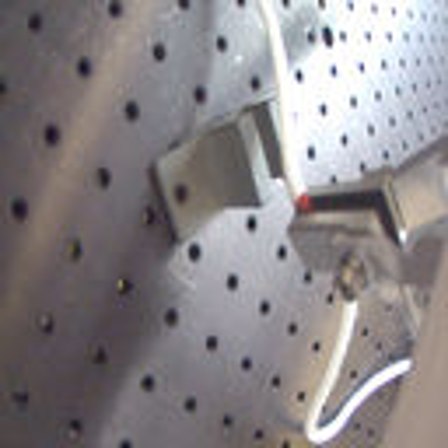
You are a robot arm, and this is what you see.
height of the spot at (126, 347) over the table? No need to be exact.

0.00 m.

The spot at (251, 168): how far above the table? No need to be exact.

0.03 m.

